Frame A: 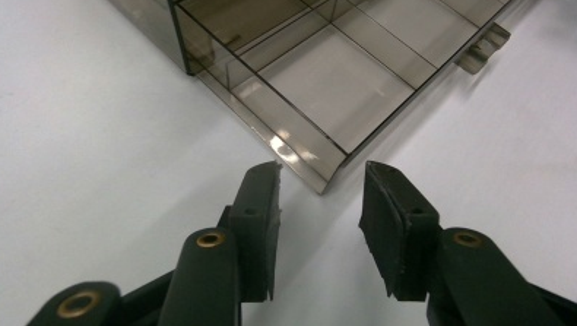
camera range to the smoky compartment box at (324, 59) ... 16.7 cm.
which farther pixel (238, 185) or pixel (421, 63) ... Pixel (421, 63).
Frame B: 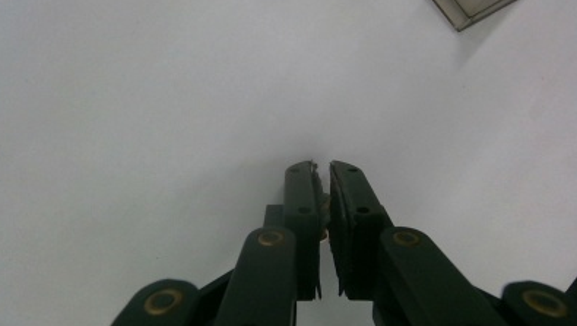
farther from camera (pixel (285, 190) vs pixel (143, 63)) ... Pixel (143, 63).
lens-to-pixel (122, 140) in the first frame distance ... 13.6 cm.
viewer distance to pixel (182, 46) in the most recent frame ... 10.8 cm.
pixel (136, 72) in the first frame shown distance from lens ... 15.3 cm.
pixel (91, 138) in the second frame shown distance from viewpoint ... 10.3 cm.
